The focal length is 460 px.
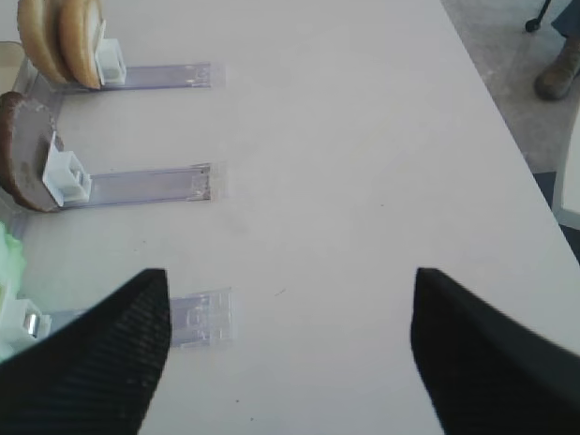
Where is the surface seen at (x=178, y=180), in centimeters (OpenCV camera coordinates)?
(-9.8, -3.3, 40.1)

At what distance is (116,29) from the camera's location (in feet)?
1.73

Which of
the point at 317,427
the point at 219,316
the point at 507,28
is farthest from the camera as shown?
the point at 507,28

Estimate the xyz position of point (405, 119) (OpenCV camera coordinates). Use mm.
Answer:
(114, -97, 449)

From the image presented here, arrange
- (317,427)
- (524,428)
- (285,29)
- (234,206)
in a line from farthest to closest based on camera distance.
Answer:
1. (285,29)
2. (234,206)
3. (317,427)
4. (524,428)

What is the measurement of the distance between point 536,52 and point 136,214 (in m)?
2.20

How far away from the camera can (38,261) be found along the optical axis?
1.161ft

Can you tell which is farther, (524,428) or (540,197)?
(540,197)

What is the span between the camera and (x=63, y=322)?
0.33 meters

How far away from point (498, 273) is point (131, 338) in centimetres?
32.2

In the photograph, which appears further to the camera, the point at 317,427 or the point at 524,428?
the point at 317,427

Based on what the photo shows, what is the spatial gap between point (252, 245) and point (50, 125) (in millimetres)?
189

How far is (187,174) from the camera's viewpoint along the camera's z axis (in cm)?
40.5

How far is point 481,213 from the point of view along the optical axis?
0.39 meters

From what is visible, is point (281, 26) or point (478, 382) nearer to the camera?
point (478, 382)

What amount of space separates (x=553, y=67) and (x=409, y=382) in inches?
78.12

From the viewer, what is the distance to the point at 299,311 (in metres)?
0.33

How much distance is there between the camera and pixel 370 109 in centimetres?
45.7

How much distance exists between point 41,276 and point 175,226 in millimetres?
103

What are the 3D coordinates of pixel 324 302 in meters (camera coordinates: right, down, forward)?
(0.025, 0.062, 0.338)

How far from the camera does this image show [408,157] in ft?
1.38

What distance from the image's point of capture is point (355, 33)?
533mm

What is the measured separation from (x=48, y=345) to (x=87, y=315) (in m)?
0.01
